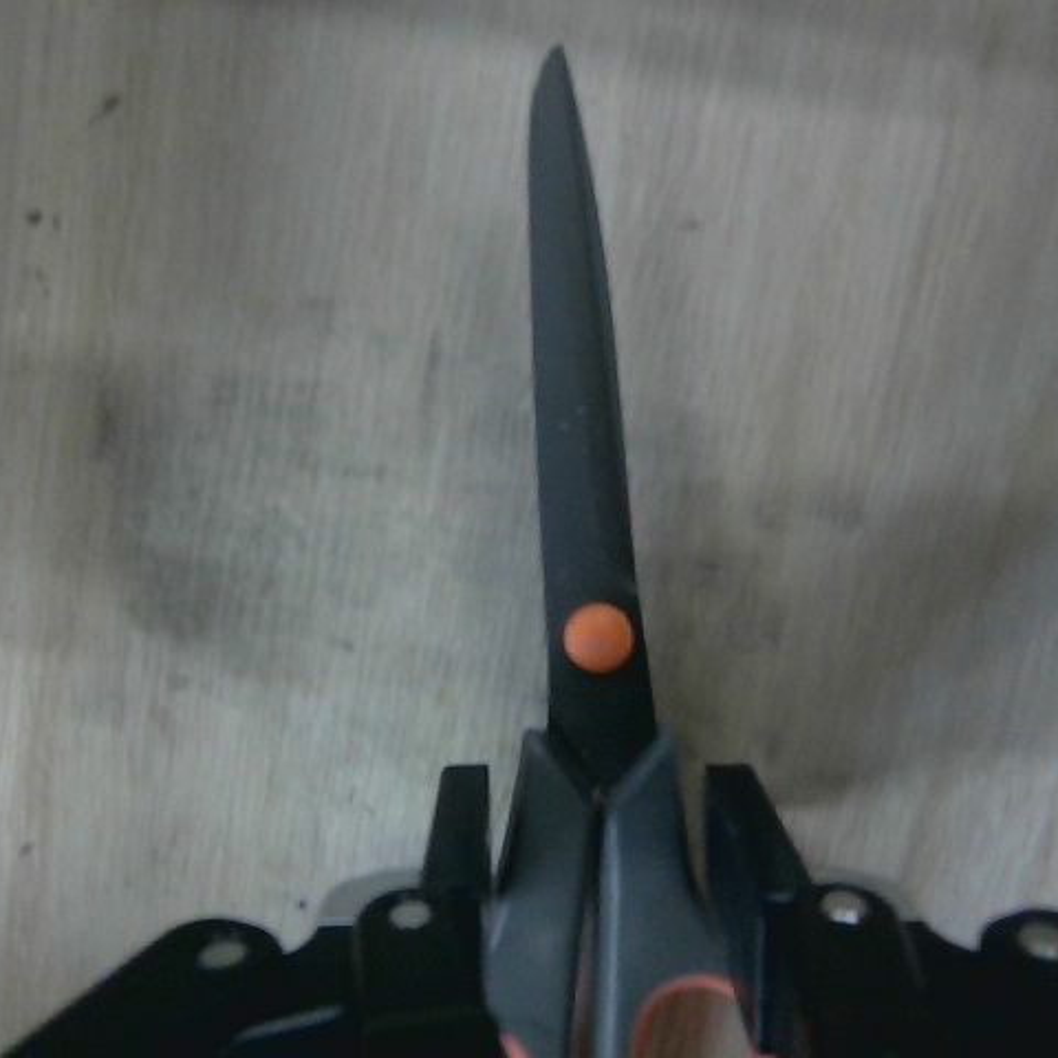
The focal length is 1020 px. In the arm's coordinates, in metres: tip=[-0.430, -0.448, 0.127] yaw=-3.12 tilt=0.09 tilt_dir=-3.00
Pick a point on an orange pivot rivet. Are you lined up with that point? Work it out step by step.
Orange pivot rivet: at (596, 638)
Spot straight below the gripper: (596, 897)
Error right in the picture ≈ -0.003 m
Error up in the picture ≈ 0.045 m
Picture right, in the arm's axes = (cos(yaw), sin(yaw)) = (cos(-3.12), sin(-3.12)) = (-1.000, -0.022)
Picture up, in the arm's axes = (-sin(yaw), cos(yaw)) = (0.022, -1.000)
Move = error right · picture right + error up · picture up = -0.003 · (-1.000, -0.022) + 0.045 · (0.022, -1.000) = (0.004, -0.045) m
Target = tip + move = (-0.430, -0.448) + (0.004, -0.045) = (-0.426, -0.493) m
Length of the move = √(0.004² + (-0.045)²) = 0.045 m
Lined up (within 0.02 m)? 0.045 ≥ 0.02, so no
